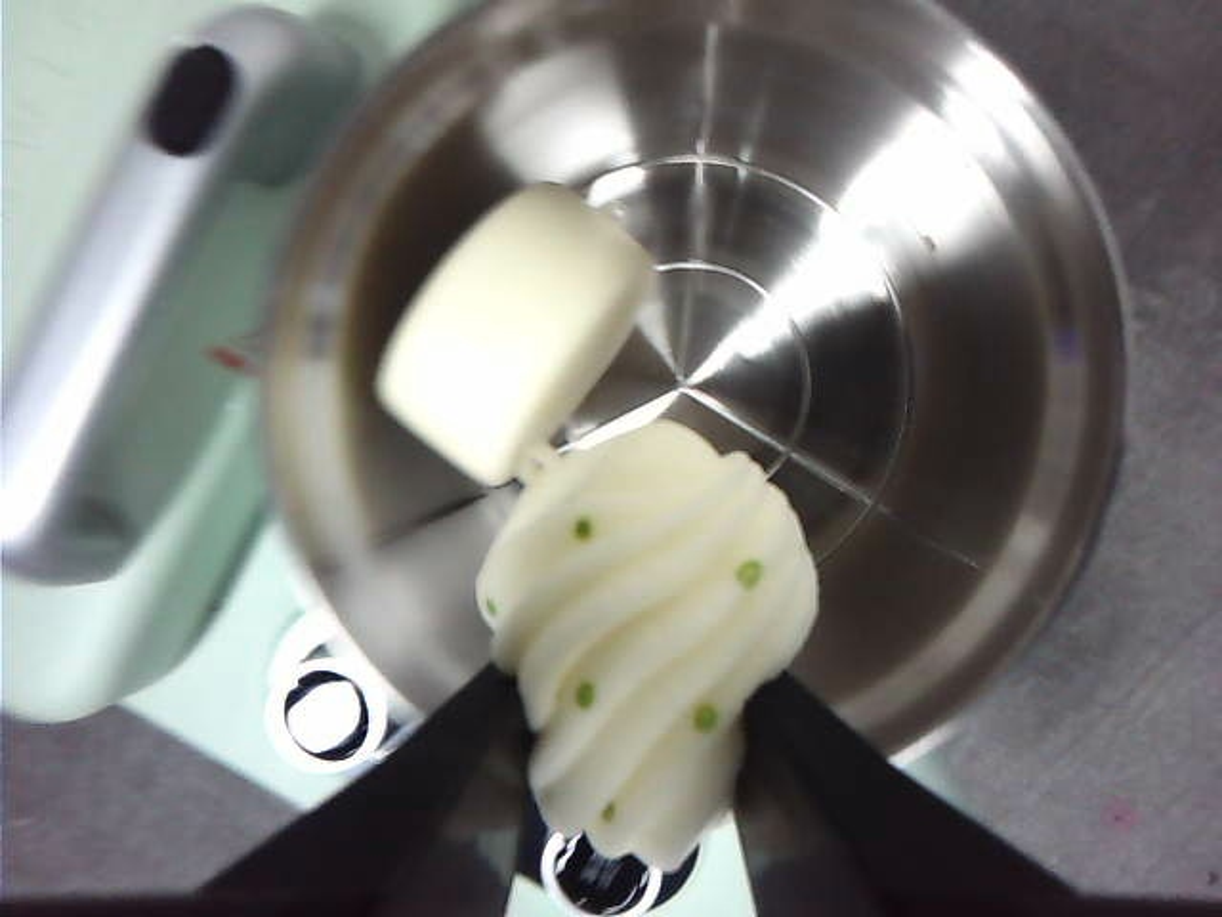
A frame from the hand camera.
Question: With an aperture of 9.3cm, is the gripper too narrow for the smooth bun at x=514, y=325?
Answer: Nope

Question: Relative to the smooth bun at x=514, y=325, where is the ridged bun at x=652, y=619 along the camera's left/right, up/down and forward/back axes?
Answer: Right: 2.4cm, down: 4.4cm, back: 6.5cm

